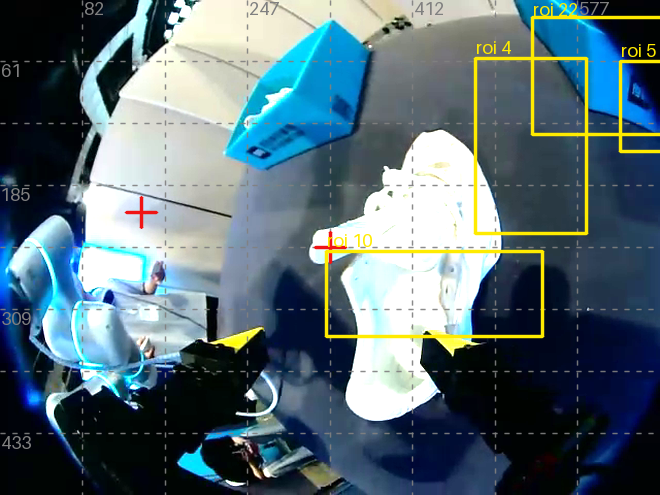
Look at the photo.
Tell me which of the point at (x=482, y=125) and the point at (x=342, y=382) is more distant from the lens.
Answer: That's the point at (x=342, y=382).
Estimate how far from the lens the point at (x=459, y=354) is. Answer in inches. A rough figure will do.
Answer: Its depth is about 3 in.
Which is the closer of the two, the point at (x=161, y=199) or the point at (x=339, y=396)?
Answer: The point at (x=339, y=396) is in front.
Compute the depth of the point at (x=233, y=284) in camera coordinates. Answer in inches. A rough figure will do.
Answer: I'd say 25 in.
